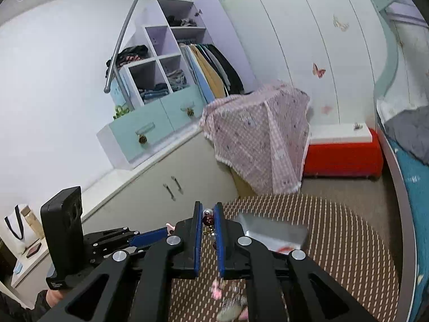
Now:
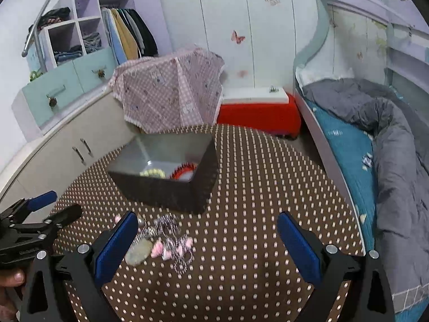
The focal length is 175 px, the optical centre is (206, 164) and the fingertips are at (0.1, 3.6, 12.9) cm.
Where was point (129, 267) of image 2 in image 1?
out of view
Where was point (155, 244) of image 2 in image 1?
[244, 310]
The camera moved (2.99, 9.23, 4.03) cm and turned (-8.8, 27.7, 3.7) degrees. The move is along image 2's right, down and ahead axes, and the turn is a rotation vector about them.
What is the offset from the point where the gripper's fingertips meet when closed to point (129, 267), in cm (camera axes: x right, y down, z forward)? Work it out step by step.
In image 1: out of view, so can't triangulate
Estimated depth ≈ 17.7 cm
Right of the camera ≈ -9.7 cm
Down from the camera ≈ 13.0 cm
From the fingertips = (right, down, depth) − fingertips = (-9.7, 13.0, 17.7) − (0.1, 3.6, 12.9) = (-9.8, 9.4, 4.8) cm
Is that point where the fingertips would close? no
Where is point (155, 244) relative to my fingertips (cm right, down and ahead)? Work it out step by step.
In image 1: (244, 310)
Lens distortion: too large to triangulate
Estimated depth ≈ 19.6 cm
Right of the camera ≈ -6.4 cm
Down from the camera ≈ 10.1 cm
From the fingertips = (right, down, depth) − fingertips = (-6.4, 10.1, 19.6) − (0.1, 3.6, 12.9) = (-6.5, 6.5, 6.7) cm
Is that point where the fingertips would close? no
